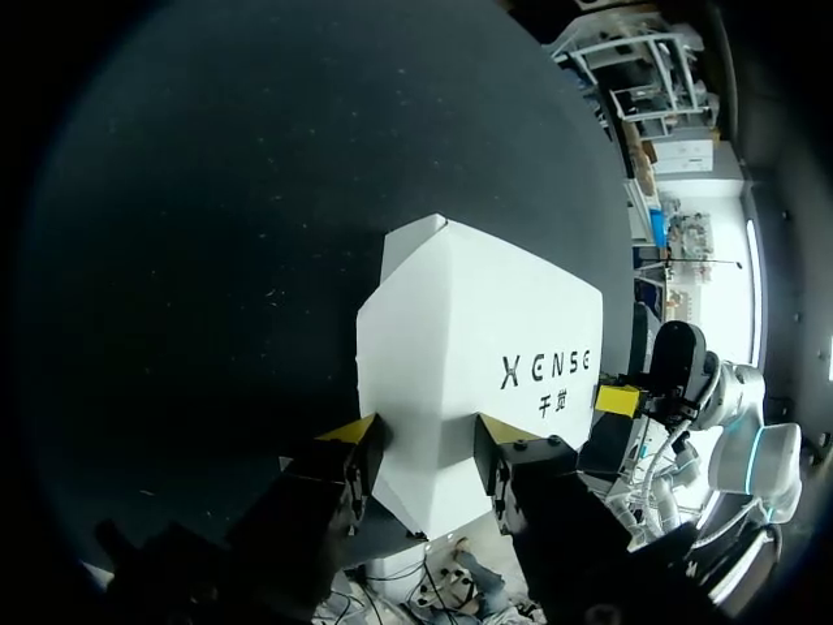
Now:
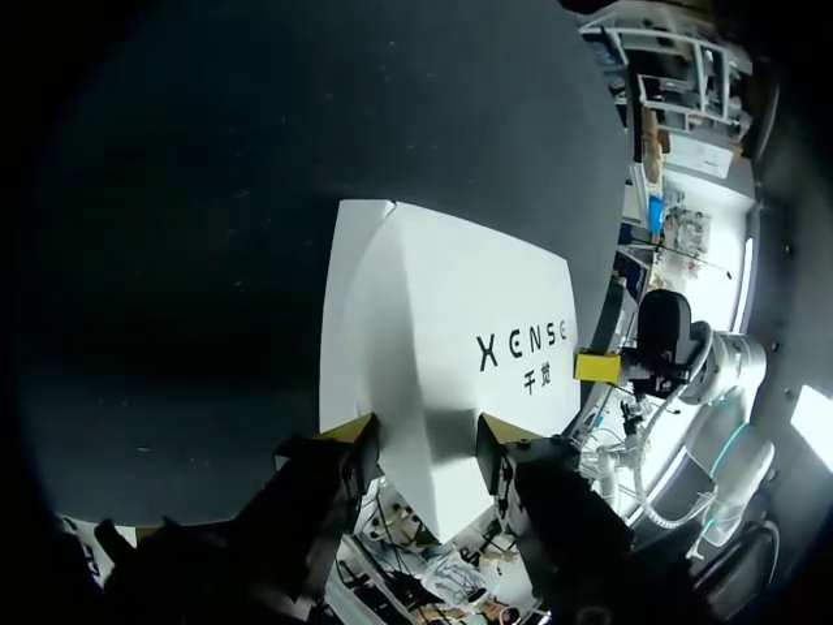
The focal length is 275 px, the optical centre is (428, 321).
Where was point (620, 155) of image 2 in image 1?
[615, 175]
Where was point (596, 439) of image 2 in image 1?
[643, 469]
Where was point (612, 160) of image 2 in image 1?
[611, 178]
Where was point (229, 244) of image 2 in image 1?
[263, 256]
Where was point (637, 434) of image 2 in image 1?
[687, 450]
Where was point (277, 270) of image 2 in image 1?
[318, 288]
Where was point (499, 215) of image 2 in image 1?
[528, 236]
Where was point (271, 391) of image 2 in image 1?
[313, 434]
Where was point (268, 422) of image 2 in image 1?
hidden
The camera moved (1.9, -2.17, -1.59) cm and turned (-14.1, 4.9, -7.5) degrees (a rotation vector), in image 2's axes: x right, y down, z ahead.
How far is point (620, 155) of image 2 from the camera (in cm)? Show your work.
In image 1: (615, 175)
Lens distortion: too large to triangulate
Depth by eye ~ 44.1 cm
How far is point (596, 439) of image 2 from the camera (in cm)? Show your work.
In image 1: (643, 469)
Lens distortion: too large to triangulate
Depth by eye ~ 309.8 cm
